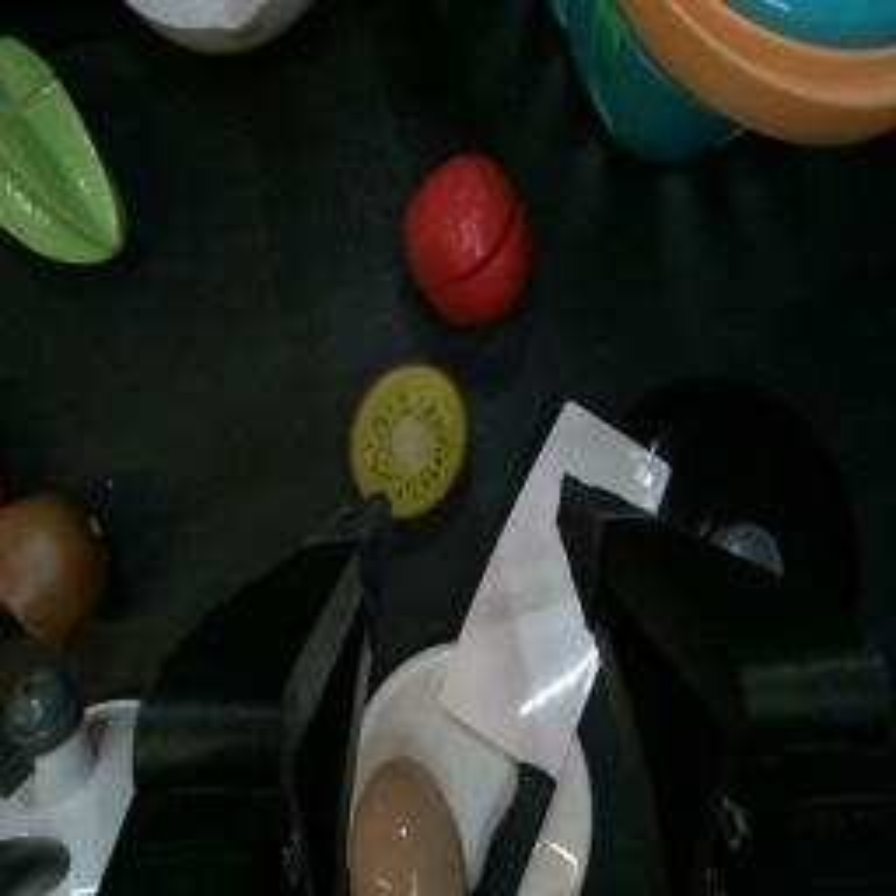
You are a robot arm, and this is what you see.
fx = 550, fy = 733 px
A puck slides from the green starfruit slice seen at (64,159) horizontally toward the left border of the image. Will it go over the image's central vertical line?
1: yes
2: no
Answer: 2
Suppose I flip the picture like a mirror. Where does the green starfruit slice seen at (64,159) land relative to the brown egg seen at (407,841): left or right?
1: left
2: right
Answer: 2
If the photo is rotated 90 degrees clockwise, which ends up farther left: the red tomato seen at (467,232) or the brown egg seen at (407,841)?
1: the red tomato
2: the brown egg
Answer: 2
